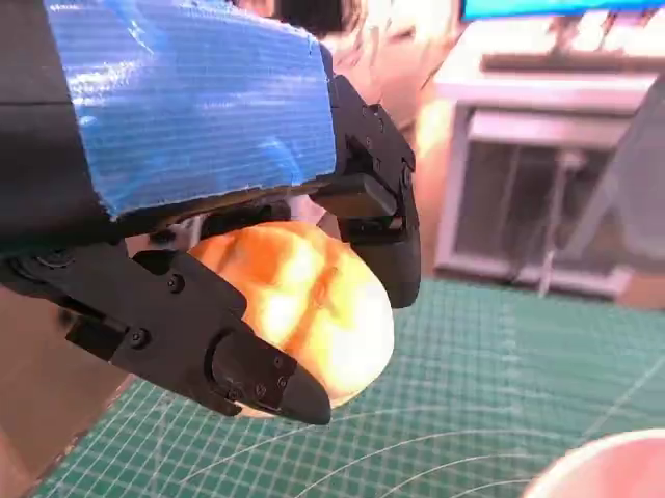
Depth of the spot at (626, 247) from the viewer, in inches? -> 34.9 in
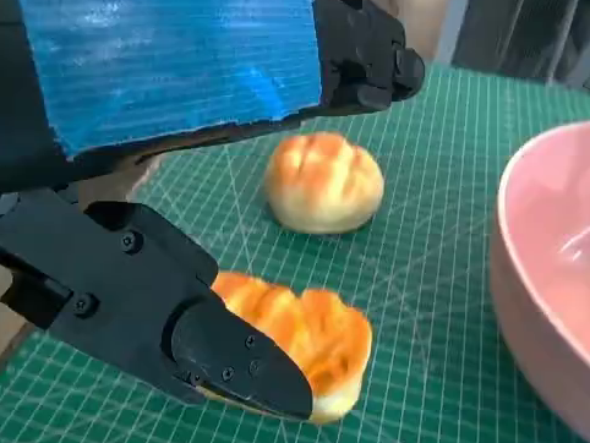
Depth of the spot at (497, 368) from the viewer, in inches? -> 10.3 in
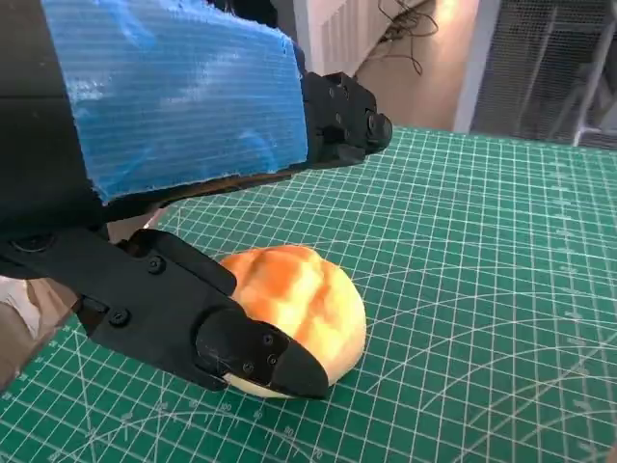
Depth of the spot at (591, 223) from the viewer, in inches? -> 9.2 in
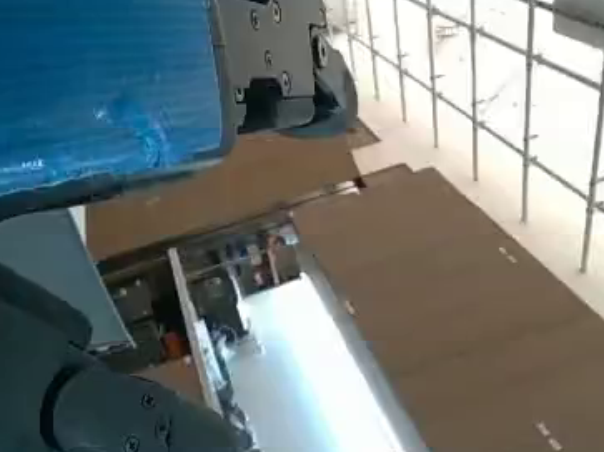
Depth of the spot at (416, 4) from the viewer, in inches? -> 165.8 in
